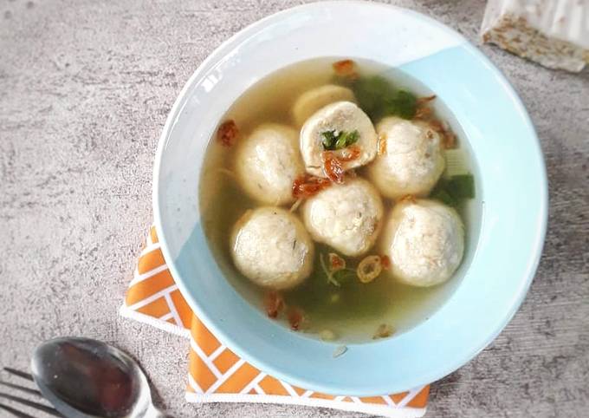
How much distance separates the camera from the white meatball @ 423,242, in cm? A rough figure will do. ~40 cm
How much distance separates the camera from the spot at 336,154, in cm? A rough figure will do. ~41 cm
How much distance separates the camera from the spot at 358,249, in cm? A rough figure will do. ~41 cm
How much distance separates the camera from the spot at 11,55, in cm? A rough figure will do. ~46 cm
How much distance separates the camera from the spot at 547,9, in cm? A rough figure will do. ~43 cm
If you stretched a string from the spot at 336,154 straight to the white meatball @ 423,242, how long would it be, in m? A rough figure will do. ~0.06 m
